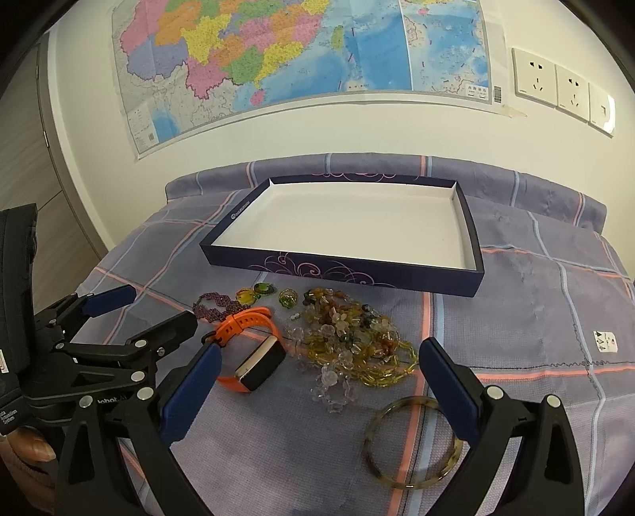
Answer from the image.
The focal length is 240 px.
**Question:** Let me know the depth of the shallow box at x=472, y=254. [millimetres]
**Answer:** Estimated at 197 mm.

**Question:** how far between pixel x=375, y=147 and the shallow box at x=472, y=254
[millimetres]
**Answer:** About 266 mm.

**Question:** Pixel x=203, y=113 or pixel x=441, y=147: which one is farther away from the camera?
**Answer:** Pixel x=203, y=113.

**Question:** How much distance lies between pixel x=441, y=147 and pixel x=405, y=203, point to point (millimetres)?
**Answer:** It comes to 142 mm.

